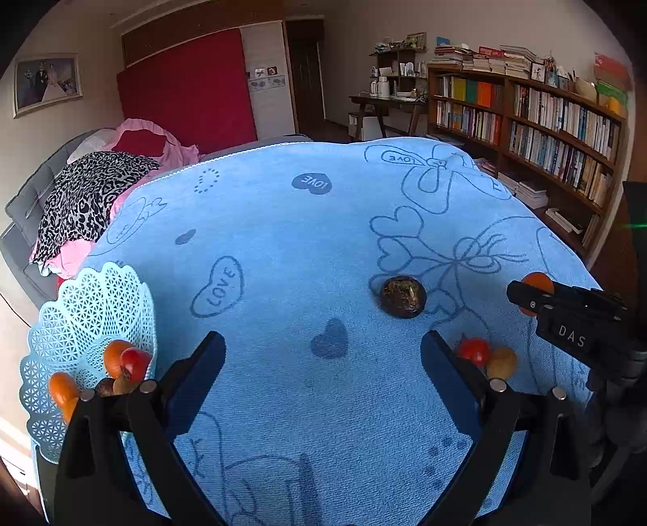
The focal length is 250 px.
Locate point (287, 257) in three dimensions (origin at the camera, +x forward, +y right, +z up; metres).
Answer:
(0.266, -0.036, 0.008)

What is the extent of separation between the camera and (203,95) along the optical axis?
2.402m

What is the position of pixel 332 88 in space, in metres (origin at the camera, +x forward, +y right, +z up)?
(3.995, 0.227, 3.466)

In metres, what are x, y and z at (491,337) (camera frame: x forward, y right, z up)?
(0.174, 0.149, -0.064)

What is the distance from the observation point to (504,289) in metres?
0.208

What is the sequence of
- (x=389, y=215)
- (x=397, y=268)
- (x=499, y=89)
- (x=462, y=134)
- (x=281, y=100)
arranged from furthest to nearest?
(x=281, y=100) > (x=462, y=134) > (x=499, y=89) > (x=389, y=215) > (x=397, y=268)

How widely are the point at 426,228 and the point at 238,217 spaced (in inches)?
9.92

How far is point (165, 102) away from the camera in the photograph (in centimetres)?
226.3

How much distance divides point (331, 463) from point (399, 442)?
0.046m

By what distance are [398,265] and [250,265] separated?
0.514ft

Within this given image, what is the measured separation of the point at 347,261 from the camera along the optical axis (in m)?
0.256

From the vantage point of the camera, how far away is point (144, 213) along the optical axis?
364mm

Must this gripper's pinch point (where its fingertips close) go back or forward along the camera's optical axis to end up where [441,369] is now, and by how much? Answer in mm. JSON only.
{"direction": "back", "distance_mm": 44}

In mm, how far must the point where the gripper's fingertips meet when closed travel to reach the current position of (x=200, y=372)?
67

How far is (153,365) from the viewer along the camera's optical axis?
0.440 ft

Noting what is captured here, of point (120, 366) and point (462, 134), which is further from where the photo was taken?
point (462, 134)

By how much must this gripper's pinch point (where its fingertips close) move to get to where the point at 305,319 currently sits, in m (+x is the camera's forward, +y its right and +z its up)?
(0.079, -0.013, -0.012)

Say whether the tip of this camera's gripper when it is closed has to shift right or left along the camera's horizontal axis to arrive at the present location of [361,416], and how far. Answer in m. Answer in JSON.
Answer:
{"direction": "right", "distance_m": 0.028}

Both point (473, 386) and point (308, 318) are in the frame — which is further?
point (308, 318)

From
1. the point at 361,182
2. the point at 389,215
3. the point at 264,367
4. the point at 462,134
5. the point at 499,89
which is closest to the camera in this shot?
the point at 264,367

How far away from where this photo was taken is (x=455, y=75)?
4.215 ft

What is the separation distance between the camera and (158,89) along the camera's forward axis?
212.0 cm

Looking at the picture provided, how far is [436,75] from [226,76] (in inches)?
99.12

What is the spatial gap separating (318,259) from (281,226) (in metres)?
0.078

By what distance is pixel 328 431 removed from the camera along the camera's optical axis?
14.0cm

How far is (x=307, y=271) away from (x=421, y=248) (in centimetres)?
12.9
